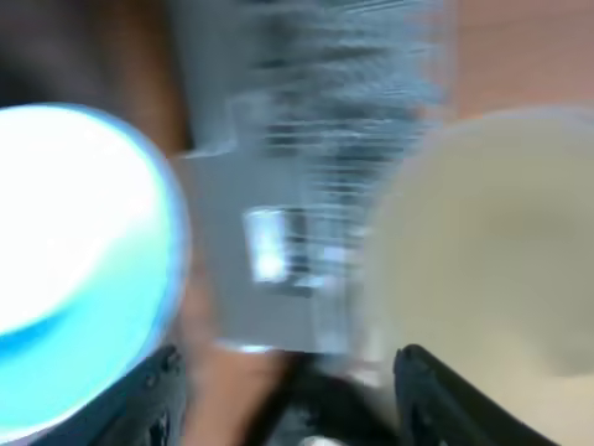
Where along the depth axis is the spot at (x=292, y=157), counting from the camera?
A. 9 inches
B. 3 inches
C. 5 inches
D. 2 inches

A. 9 inches

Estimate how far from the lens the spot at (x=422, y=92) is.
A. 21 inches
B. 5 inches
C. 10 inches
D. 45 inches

A. 21 inches

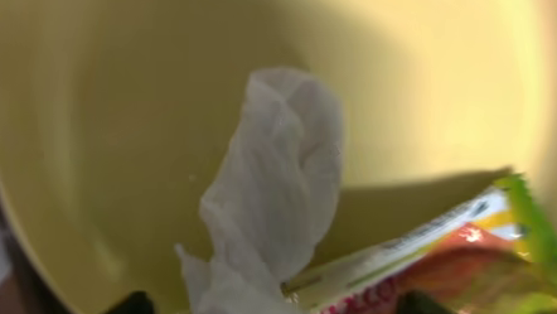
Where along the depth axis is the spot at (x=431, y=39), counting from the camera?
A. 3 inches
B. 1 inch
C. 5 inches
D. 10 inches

C. 5 inches

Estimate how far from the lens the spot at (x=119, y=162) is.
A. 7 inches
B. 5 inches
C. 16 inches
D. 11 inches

B. 5 inches

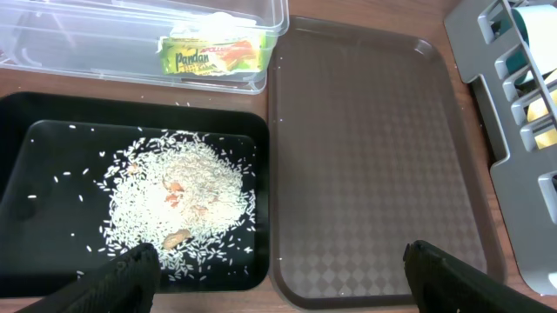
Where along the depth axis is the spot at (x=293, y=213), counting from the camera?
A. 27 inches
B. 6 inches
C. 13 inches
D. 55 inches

C. 13 inches

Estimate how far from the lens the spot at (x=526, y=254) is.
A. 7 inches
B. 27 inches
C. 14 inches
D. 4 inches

C. 14 inches

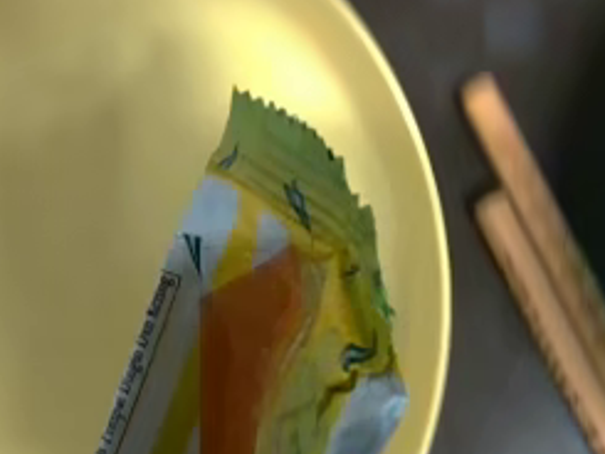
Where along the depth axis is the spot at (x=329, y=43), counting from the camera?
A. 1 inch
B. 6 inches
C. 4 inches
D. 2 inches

B. 6 inches

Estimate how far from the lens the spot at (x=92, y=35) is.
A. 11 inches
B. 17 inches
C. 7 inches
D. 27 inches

C. 7 inches

